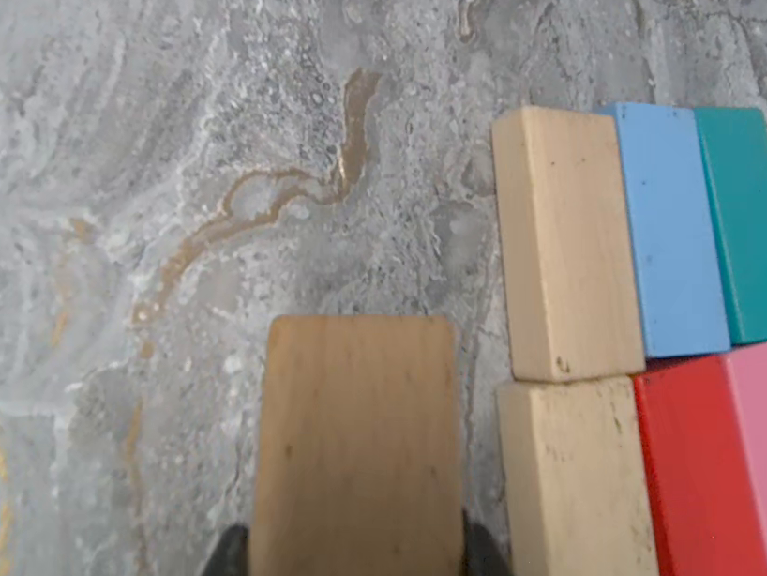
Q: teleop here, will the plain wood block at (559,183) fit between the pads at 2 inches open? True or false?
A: true
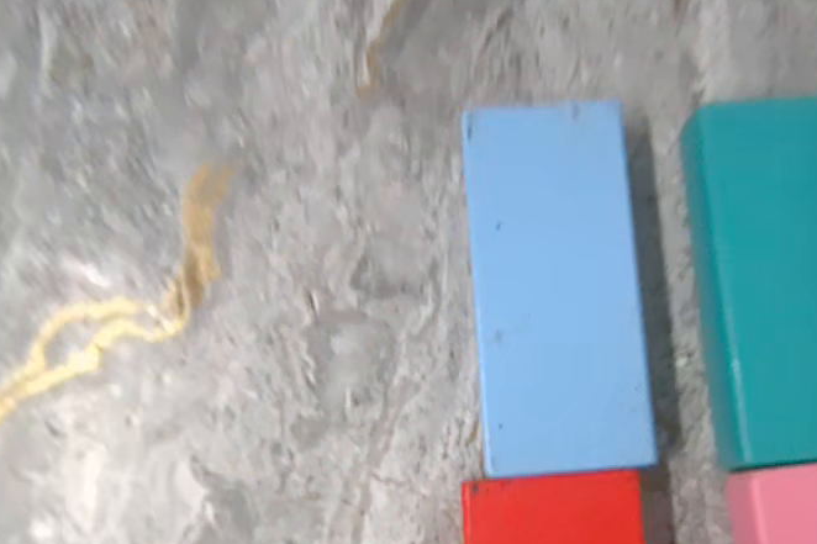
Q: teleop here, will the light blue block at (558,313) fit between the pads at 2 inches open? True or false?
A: true
